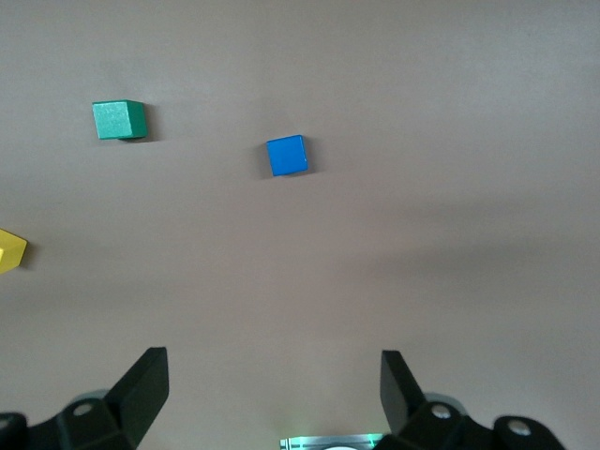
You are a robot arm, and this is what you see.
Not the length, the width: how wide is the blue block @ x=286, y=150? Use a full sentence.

A grasp on the blue block @ x=286, y=150 requires a jaw opening of about 4.8 cm.

